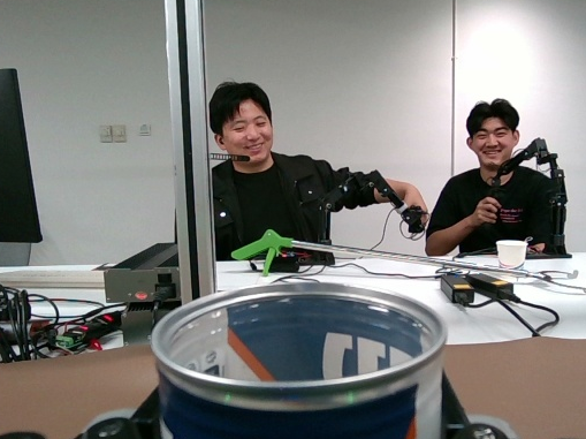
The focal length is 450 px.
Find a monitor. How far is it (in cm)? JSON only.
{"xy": [1, 196], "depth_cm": 83.3}
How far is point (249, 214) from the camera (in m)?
1.484
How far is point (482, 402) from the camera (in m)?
0.493
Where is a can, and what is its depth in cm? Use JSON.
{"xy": [301, 386], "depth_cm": 9.6}
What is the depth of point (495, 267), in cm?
103.7
